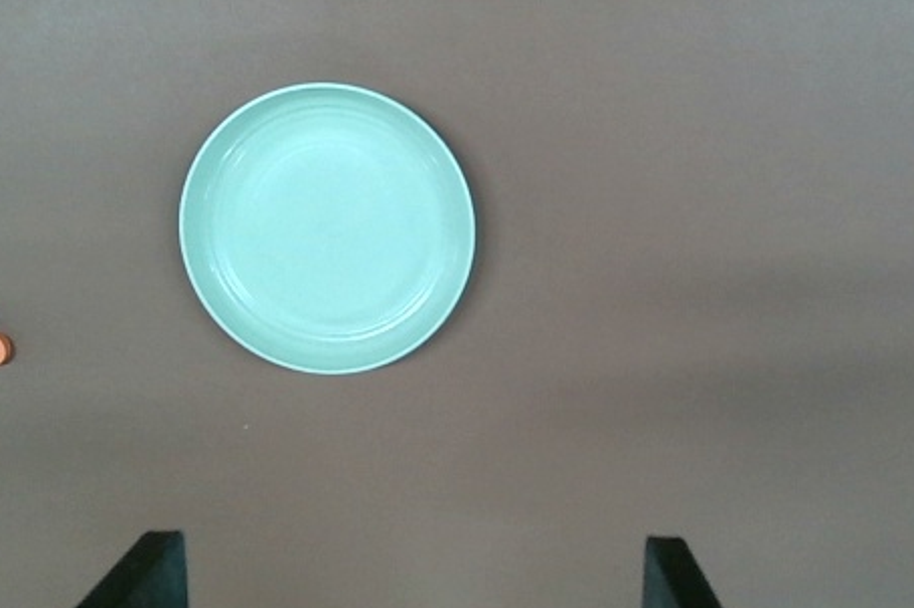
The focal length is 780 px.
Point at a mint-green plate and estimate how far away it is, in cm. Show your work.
Pixel: (329, 208)
Edges: (180, 228), (474, 228)
Apparent size = 474 - 180 = 294 px
Actual size ≈ 19.9 cm
Depth = focal length × actual size / apparent size = 780 × 19.9 / 294 = 52.8 cm
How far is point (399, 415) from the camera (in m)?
0.580
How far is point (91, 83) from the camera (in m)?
0.528
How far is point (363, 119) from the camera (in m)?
0.525
